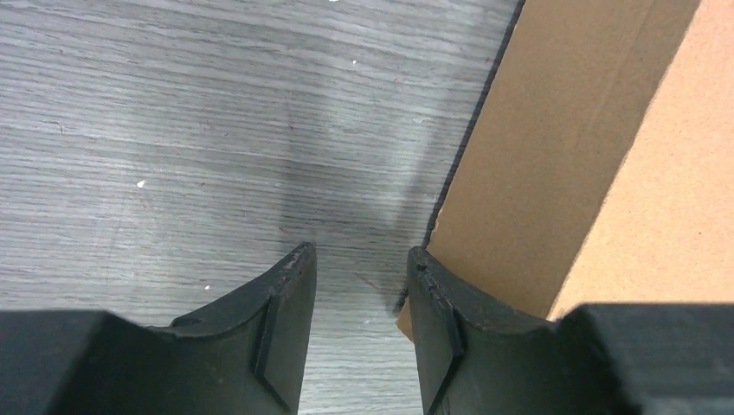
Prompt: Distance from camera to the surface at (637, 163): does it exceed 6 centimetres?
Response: yes

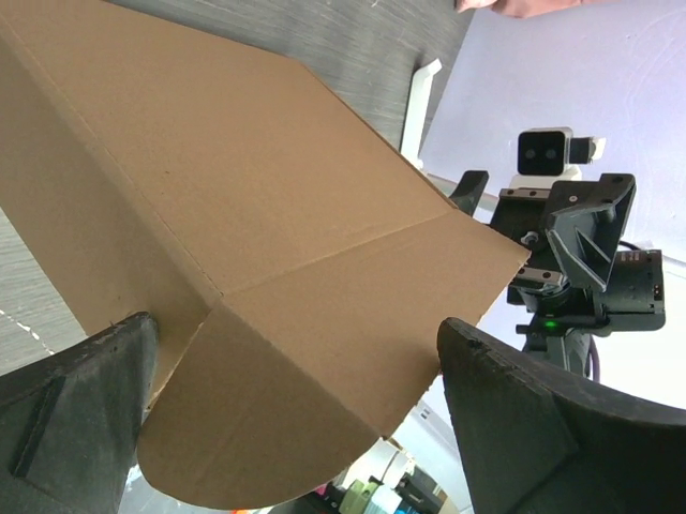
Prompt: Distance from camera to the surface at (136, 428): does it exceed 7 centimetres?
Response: yes

